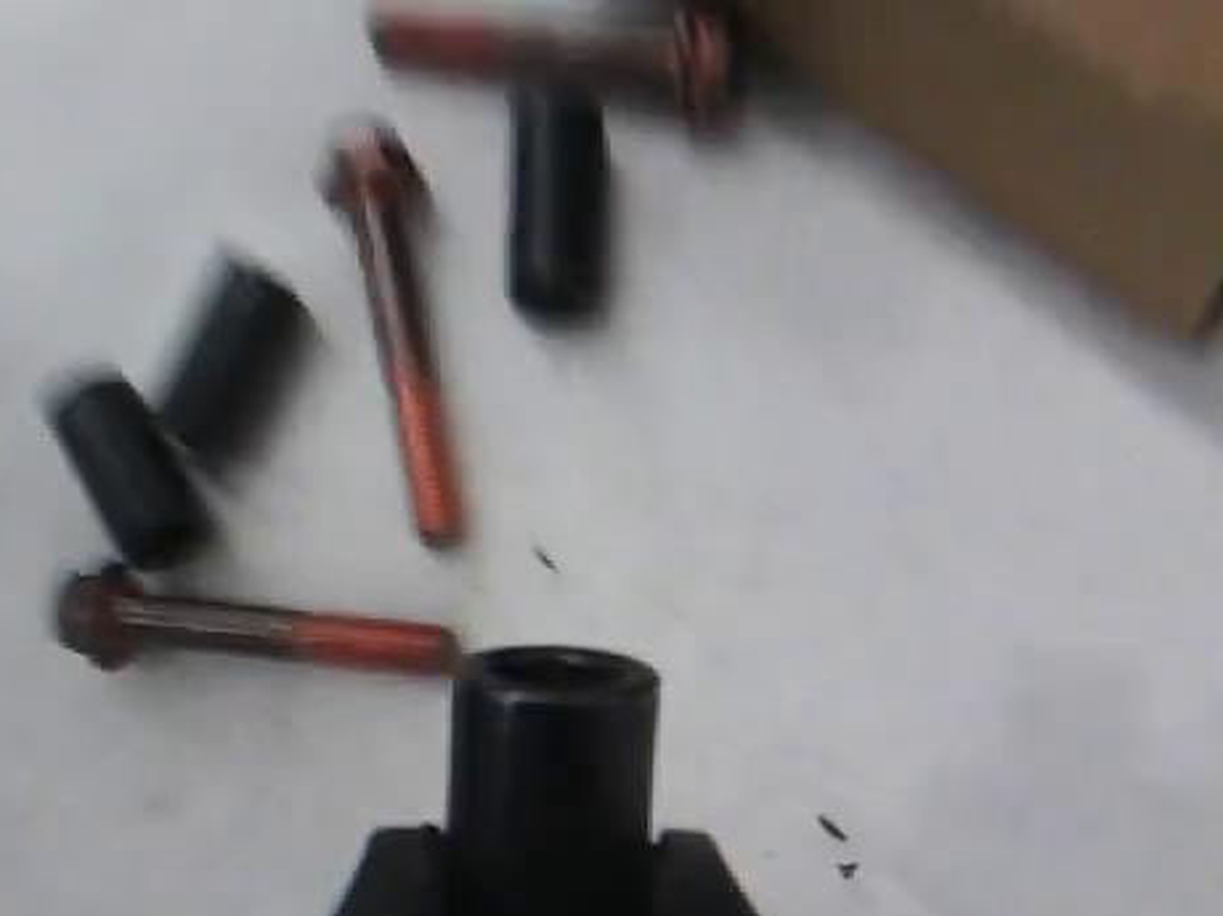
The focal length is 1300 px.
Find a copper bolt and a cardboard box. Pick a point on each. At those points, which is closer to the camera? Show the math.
Copper bolt: at (375, 184), depth ≈ 26.0 cm
Cardboard box: at (1152, 139), depth ≈ 19.7 cm
Compare the depths: 19.7 < 26.0
Answer: cardboard box
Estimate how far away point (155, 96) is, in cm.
29.4
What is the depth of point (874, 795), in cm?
22.4
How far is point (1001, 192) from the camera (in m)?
0.237
